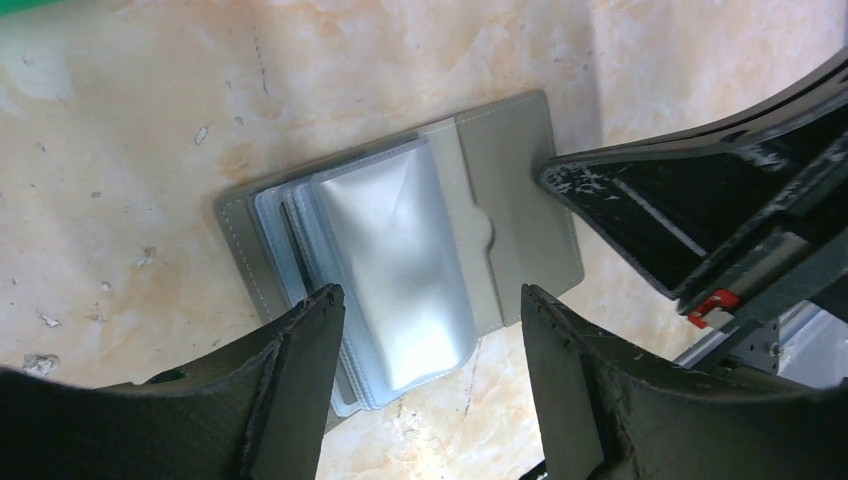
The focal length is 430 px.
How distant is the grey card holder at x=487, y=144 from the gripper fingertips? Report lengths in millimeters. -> Something like 86 millimeters.
